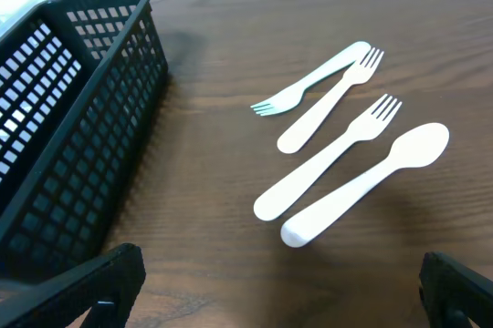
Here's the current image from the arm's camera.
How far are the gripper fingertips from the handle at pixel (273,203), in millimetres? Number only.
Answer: 136
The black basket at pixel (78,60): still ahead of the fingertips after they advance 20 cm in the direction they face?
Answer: Yes
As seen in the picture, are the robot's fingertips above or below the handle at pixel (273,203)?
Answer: Below
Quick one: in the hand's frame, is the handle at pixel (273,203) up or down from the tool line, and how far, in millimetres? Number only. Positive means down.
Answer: 54
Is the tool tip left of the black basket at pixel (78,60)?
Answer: No
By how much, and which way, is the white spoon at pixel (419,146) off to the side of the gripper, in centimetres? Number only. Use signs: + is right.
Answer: 11.6
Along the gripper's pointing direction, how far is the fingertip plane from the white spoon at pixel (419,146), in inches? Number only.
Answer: 6.3
